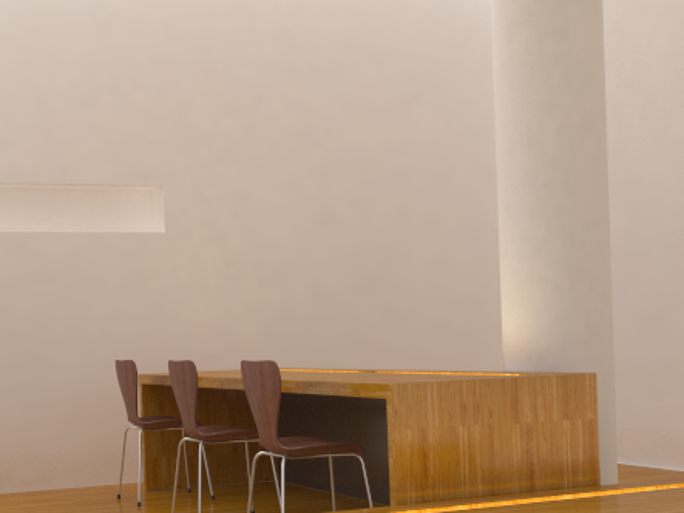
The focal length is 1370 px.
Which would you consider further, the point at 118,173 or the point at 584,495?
the point at 118,173

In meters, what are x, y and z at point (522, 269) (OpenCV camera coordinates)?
(0.68, 0.05, 5.10)

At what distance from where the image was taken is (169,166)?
7.83 metres

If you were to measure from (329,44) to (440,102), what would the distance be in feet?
2.57

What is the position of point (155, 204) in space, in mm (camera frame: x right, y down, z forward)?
(-1054, -286, 7973)

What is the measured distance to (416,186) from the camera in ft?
27.6

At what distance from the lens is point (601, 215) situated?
16.8ft

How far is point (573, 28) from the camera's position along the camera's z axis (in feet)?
16.7

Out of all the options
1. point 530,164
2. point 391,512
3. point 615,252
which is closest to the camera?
point 391,512

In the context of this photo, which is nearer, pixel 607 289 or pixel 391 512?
pixel 391 512

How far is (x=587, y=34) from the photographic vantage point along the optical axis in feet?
16.8

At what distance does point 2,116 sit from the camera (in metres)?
7.51

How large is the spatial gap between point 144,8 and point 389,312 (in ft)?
7.29

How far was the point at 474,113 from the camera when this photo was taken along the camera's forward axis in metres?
8.59

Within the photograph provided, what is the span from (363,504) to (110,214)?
2611mm

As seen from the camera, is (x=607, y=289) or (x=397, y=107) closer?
(x=607, y=289)

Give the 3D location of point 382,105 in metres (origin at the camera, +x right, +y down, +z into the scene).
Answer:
(0.25, -0.90, 8.35)

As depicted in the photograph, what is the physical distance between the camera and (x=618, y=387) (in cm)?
754

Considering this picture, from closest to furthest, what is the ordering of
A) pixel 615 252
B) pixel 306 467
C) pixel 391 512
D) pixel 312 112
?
pixel 391 512, pixel 306 467, pixel 615 252, pixel 312 112

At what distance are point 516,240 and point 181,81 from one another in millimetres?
3297

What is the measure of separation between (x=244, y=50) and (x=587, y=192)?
3.43 meters

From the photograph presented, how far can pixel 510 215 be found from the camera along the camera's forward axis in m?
5.15

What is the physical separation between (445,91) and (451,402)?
4.45 metres
